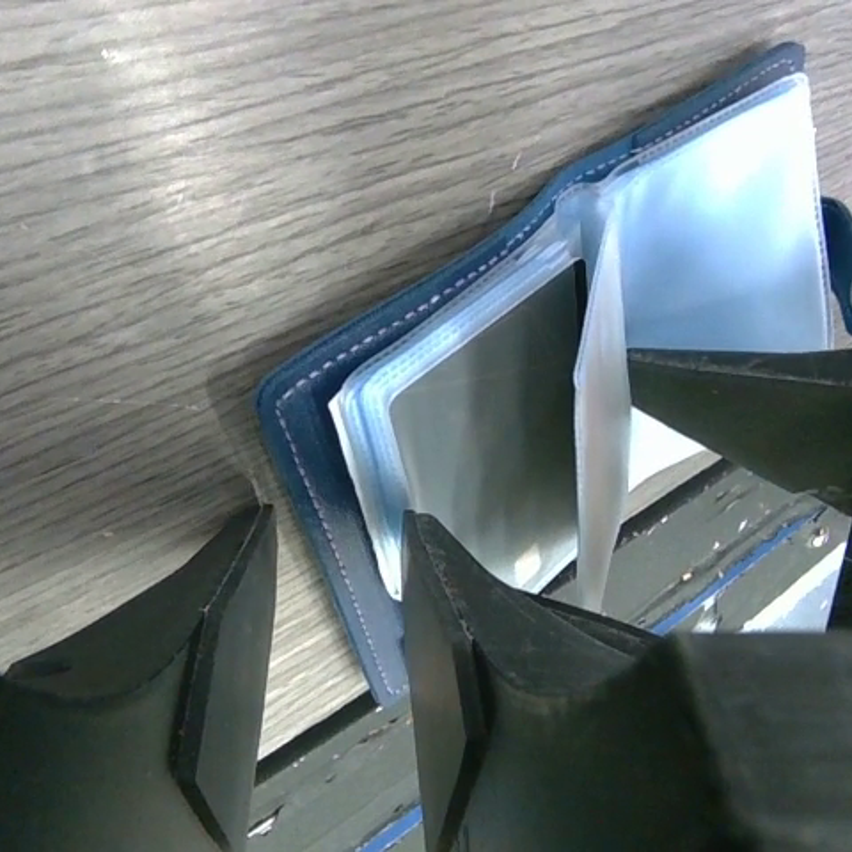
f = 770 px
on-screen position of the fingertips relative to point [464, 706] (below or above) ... above
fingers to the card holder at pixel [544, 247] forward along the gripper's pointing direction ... 4.9 cm
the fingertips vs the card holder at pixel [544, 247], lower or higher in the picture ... lower
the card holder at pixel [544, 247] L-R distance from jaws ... right: 4.4 cm
